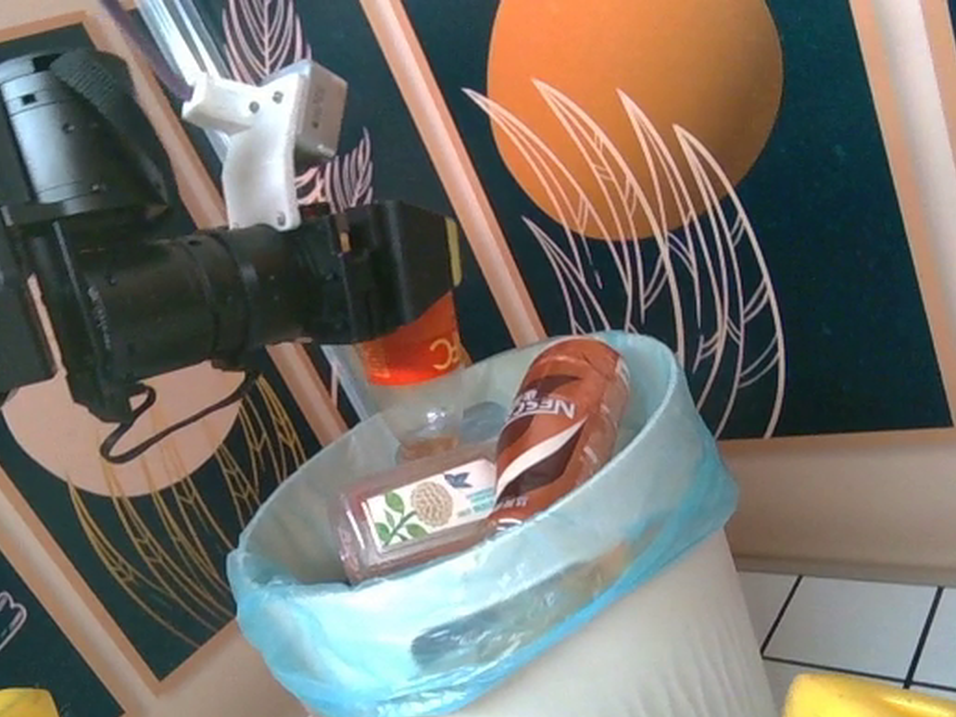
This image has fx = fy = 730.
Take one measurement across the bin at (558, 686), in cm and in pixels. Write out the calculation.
Real size ≈ 23.8 cm
Opposite edges: (287, 687), (744, 601)
Size in the image = √((744 − 287)² + (687 − 601)²) = 465 px
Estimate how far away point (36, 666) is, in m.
0.69
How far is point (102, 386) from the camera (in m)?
0.30
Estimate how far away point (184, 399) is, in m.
0.79
